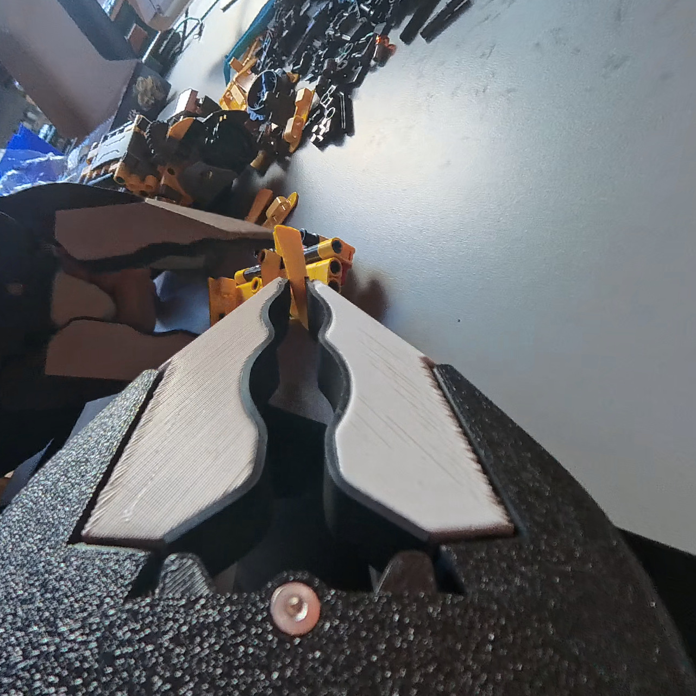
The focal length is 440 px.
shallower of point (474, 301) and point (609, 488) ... point (609, 488)
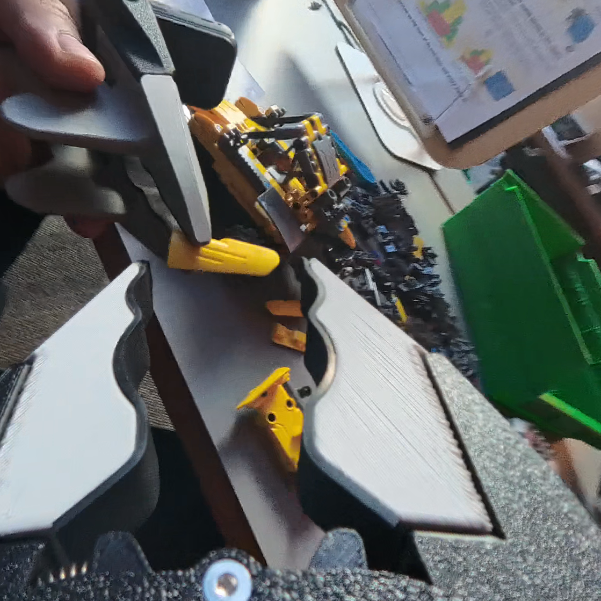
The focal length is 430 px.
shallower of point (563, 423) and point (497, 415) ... point (497, 415)
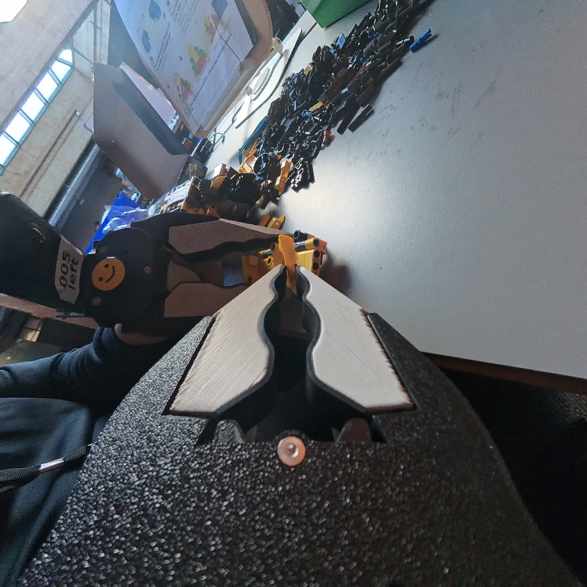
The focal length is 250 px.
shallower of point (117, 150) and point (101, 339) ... point (101, 339)
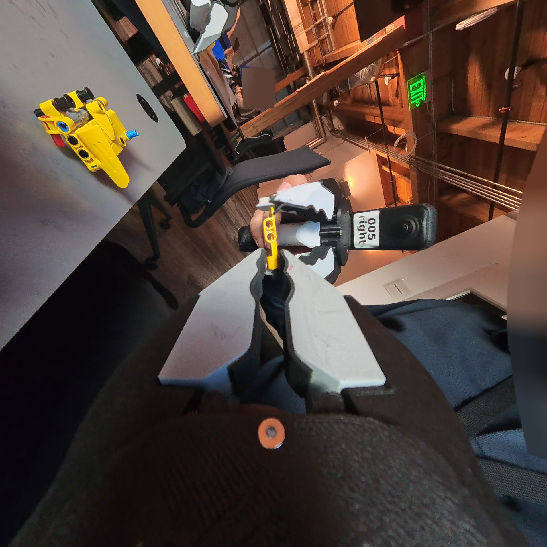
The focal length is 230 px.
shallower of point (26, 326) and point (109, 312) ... point (26, 326)
